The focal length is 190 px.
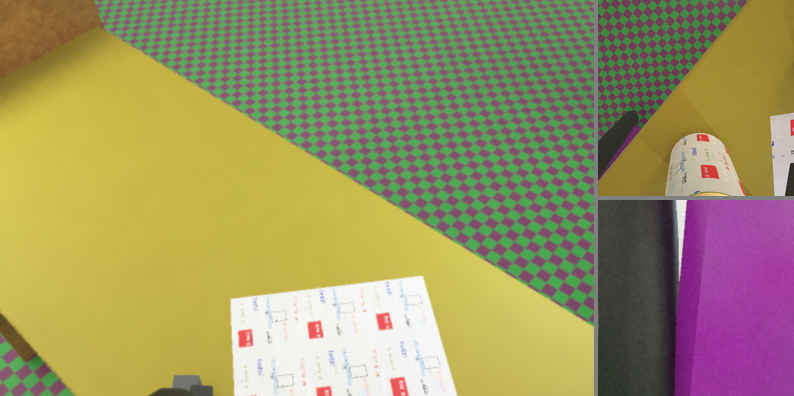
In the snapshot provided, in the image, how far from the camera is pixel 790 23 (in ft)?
0.70

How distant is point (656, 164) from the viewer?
0.25 meters

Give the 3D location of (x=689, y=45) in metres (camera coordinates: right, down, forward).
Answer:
(-0.039, -0.289, 1.034)

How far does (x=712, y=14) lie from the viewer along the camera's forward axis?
100.4 cm

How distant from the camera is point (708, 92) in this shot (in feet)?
0.74

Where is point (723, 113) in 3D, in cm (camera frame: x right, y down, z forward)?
(3.4, 1.9, 23.3)

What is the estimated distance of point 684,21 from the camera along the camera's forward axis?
1.00m

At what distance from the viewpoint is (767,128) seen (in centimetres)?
24.1

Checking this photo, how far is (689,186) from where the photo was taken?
0.14 metres

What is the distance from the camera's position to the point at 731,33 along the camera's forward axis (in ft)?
0.69

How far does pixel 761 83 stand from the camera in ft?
0.74

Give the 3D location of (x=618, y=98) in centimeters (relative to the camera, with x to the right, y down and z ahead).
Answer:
(-45.2, 0.1, 108.3)

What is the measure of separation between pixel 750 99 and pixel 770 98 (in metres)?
0.02

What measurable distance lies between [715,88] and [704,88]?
0.01m
